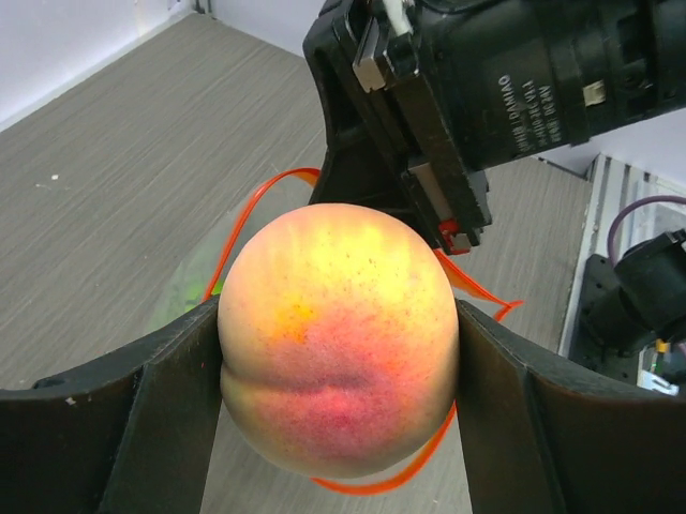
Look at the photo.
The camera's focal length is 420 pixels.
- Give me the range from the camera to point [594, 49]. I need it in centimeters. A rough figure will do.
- The depth is 12 centimeters.
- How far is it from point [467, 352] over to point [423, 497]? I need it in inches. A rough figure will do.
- Estimated: 12 inches.
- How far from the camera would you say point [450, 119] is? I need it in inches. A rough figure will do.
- Its depth is about 5 inches.
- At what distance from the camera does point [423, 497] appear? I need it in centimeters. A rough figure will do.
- Its depth is about 36 centimeters.
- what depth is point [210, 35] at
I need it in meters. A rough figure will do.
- 0.68 meters.
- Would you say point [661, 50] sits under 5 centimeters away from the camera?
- No.
